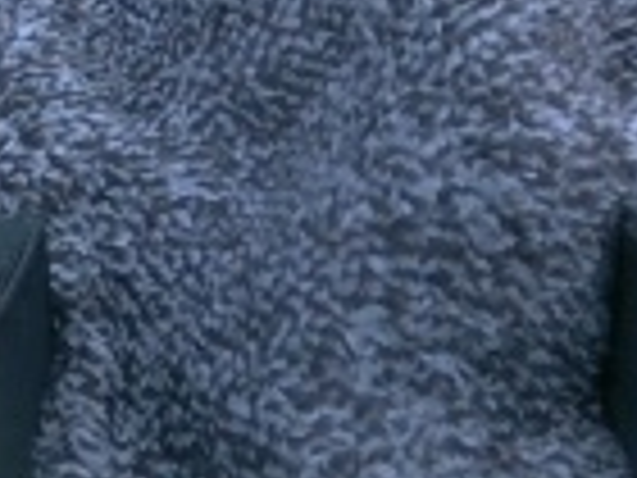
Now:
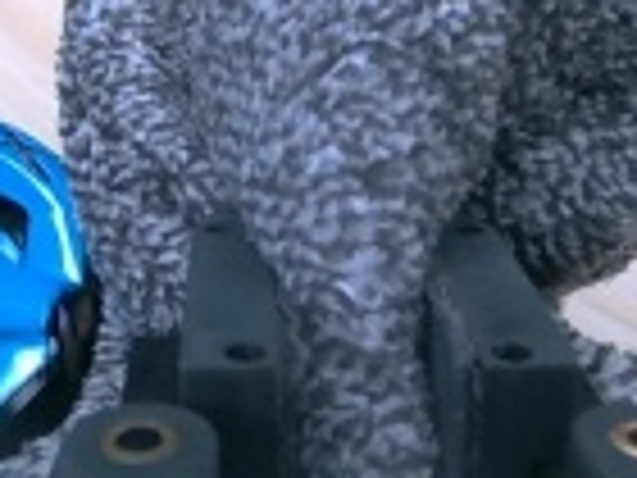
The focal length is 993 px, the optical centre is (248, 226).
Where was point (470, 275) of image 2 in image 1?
on the gripper
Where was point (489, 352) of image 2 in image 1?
on the gripper
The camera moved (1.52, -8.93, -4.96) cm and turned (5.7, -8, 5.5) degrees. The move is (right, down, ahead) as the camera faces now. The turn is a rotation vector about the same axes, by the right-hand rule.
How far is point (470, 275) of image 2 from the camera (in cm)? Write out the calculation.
In image 1: it moves with the camera, so can't triangulate
Estimated depth ≈ 8.6 cm
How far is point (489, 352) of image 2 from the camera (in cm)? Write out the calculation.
In image 1: it moves with the camera, so can't triangulate
Estimated depth ≈ 7.5 cm
